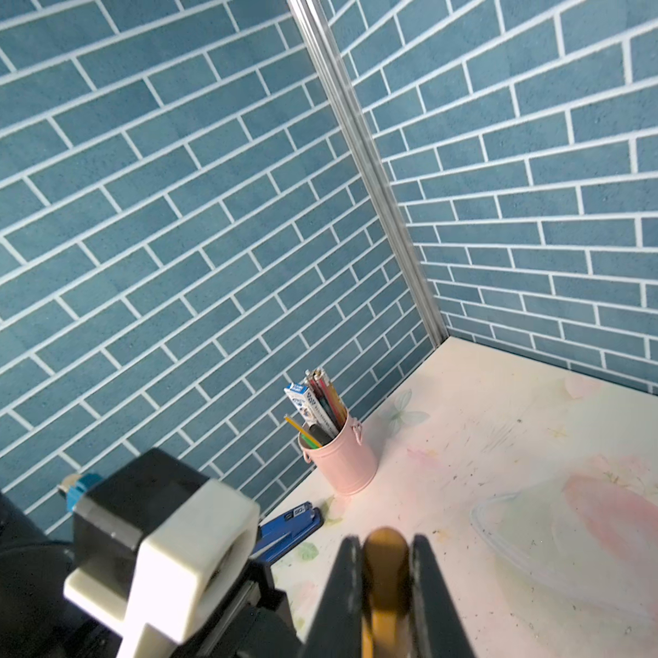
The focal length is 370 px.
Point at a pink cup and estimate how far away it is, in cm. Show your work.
Pixel: (347, 462)
Endpoints: (319, 469), (368, 446)
Span in pixels = sqrt((368 - 319)^2 + (469 - 446)^2) = 54 px
Real span: about 8.6 cm
Distance = focal length * real span / span in pixels = 370 * 8.6 / 54 = 58.9 cm
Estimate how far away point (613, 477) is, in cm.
46.6
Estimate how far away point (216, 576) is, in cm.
11.6
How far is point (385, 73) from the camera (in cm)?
56.6
